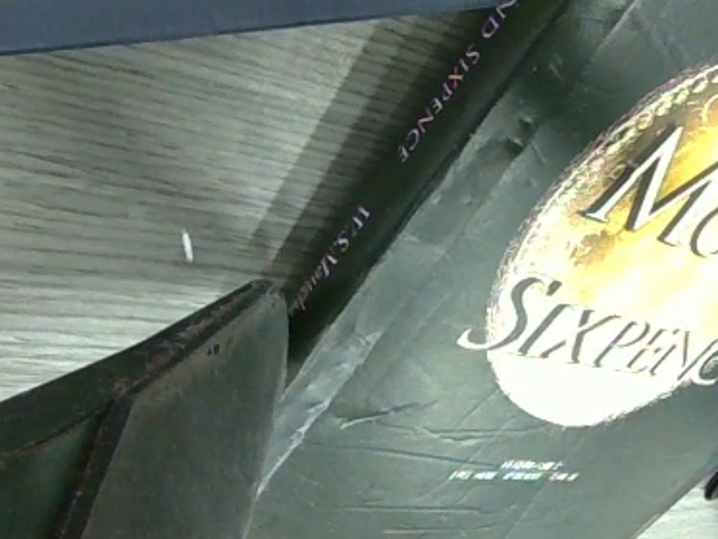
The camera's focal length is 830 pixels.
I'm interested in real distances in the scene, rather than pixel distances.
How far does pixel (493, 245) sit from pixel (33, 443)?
0.082 meters or so.

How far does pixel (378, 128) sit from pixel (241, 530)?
0.068 meters or so.

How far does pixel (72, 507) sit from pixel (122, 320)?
0.075 meters or so.

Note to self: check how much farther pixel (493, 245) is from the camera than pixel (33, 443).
By about 0.060 meters.

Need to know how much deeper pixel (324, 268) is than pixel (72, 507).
Approximately 0.067 meters.

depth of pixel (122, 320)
0.160 meters, roughly.

